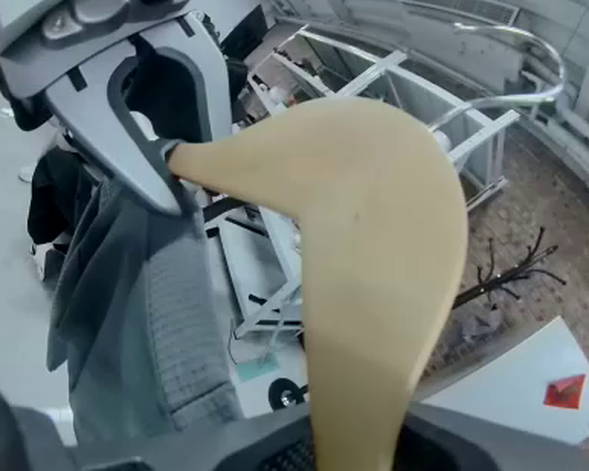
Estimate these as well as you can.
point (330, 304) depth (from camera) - 7 centimeters
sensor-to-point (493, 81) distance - 124 centimeters
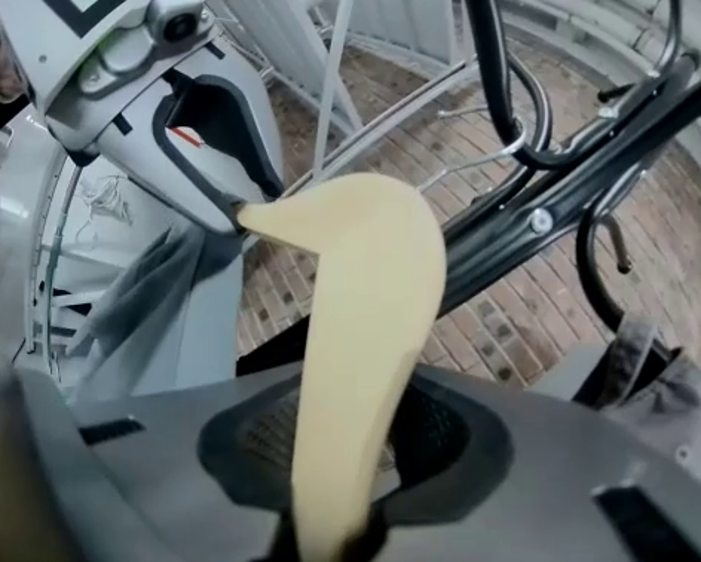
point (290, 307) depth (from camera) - 76 centimeters
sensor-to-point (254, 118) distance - 11 centimeters
